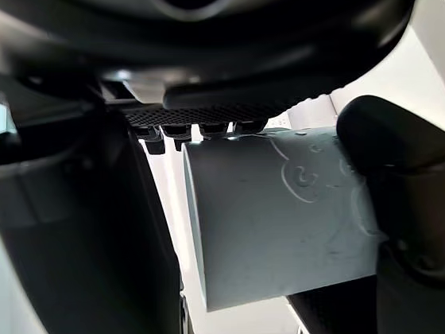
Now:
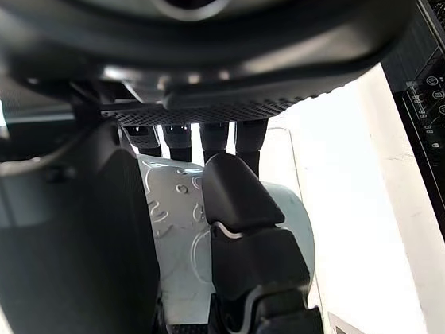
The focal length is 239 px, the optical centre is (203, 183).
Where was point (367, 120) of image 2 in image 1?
[422, 38]
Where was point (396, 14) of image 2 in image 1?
on the gripper
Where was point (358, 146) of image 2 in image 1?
[416, 71]
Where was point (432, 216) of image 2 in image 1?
out of view
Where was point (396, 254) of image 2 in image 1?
out of view
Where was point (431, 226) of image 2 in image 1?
out of view
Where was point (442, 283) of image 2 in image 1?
out of view
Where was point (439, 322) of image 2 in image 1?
out of view
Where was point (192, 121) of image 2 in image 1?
on the gripper
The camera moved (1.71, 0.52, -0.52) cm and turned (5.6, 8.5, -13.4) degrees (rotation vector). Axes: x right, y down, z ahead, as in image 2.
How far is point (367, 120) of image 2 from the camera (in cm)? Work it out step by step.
Match in image 1: (422, 38)
Lens distortion: too large to triangulate
Depth ≈ 33.8 cm
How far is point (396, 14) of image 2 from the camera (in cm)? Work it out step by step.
Match in image 1: it moves with the camera, so can't triangulate
Depth ≈ 4.3 cm
